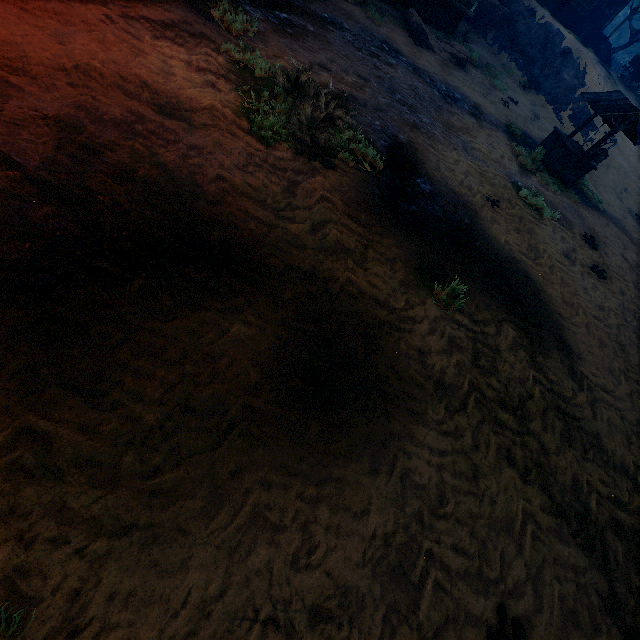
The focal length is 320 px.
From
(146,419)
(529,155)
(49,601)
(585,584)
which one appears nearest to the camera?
(49,601)

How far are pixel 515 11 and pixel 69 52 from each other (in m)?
24.7

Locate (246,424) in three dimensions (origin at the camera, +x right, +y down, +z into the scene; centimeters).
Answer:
(-59, 85, 259)

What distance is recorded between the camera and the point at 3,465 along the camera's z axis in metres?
1.89

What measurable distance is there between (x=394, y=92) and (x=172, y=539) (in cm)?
967

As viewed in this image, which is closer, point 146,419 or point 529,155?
point 146,419

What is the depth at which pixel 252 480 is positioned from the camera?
243 centimetres

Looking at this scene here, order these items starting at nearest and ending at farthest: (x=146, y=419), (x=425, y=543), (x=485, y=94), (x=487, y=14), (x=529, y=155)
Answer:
(x=146, y=419), (x=425, y=543), (x=529, y=155), (x=485, y=94), (x=487, y=14)

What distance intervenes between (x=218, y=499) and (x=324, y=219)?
3.38 m

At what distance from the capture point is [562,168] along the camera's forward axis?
35.4 ft

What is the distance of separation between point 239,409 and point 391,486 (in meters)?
1.51

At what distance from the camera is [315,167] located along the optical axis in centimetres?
477

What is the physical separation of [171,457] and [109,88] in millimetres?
4220

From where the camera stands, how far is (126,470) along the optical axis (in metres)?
2.15

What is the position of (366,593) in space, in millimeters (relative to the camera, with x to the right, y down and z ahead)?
(345, 2028, 2373)

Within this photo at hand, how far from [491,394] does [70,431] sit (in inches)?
167

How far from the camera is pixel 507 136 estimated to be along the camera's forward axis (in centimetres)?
1073

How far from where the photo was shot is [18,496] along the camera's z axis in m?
1.87

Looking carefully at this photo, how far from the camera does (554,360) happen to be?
16.7ft

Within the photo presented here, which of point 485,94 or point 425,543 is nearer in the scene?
point 425,543

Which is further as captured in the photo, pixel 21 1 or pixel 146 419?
pixel 21 1

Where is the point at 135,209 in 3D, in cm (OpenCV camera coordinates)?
(-181, -108, 314)

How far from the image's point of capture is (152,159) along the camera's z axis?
3514mm
